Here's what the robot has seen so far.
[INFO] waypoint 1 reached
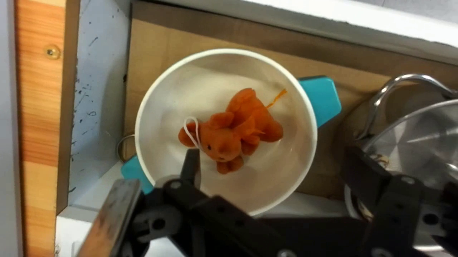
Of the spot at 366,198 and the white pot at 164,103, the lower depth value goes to the spot at 366,198.
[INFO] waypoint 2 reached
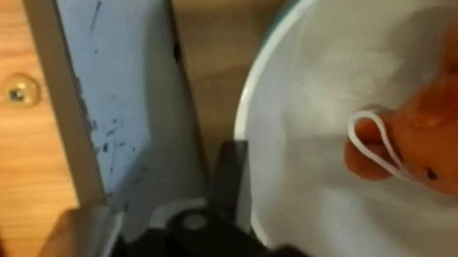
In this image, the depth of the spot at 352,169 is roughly two hundred one millimetres.
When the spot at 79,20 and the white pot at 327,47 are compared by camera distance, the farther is the white pot at 327,47.
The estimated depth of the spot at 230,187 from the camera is one hundred thirty-four millimetres.
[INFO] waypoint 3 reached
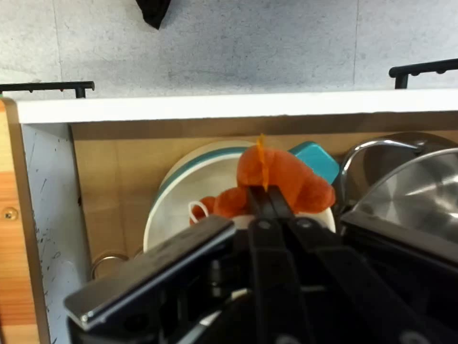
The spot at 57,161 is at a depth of two hundred thirty-eight millimetres.
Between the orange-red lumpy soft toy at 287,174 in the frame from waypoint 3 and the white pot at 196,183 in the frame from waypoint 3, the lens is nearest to the orange-red lumpy soft toy.
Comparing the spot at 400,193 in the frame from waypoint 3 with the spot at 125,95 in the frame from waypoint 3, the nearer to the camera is the spot at 400,193 in the frame from waypoint 3.
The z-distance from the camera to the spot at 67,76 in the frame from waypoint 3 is seven hundred twenty-seven millimetres.
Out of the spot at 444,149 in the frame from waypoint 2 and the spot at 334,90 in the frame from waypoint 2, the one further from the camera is the spot at 334,90 in the frame from waypoint 2.
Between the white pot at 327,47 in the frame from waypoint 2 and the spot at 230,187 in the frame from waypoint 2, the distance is seventy-nine millimetres.
